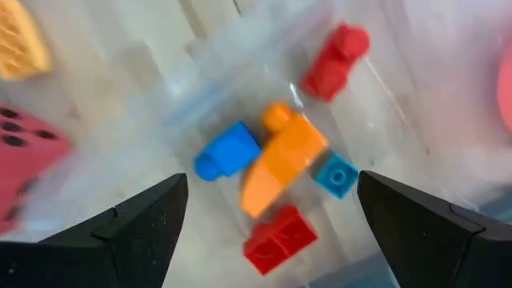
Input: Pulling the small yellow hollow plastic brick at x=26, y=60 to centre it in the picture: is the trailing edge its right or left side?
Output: left
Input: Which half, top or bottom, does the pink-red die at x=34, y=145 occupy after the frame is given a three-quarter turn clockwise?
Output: bottom
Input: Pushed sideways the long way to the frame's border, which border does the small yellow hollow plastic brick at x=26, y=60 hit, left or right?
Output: right
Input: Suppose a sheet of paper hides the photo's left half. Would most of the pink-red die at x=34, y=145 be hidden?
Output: yes
